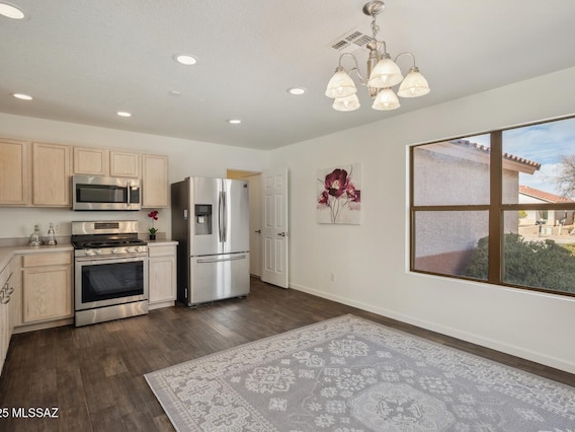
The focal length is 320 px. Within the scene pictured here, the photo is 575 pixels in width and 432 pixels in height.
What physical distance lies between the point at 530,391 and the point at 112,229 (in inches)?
190

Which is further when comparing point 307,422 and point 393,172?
point 393,172

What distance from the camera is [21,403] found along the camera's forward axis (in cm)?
223

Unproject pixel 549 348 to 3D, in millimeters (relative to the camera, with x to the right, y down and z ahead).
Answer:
(2229, 1124, 2651)

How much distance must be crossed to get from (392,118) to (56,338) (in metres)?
4.49

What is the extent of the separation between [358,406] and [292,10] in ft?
8.29

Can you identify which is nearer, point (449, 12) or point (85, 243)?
point (449, 12)

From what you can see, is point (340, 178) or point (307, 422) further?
point (340, 178)

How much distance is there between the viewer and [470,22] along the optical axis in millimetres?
1950

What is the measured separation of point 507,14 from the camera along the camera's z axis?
73.6 inches

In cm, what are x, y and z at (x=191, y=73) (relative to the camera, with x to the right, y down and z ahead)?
(-80, -120, 270)

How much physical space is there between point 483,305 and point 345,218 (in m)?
1.95

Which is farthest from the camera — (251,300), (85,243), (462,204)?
(251,300)

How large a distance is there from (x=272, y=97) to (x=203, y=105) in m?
0.80

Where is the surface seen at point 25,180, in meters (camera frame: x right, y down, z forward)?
(-2.98, -0.41, 3.72)

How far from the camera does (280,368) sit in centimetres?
265

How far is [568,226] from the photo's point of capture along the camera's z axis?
2648 millimetres

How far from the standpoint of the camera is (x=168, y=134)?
190 inches

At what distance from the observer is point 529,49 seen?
7.39 ft

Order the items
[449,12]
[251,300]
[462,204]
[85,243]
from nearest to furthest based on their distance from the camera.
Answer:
[449,12] → [462,204] → [85,243] → [251,300]

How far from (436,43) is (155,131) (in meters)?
3.83

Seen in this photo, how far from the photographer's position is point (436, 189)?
3554mm

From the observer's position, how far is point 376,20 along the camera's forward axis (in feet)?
6.30
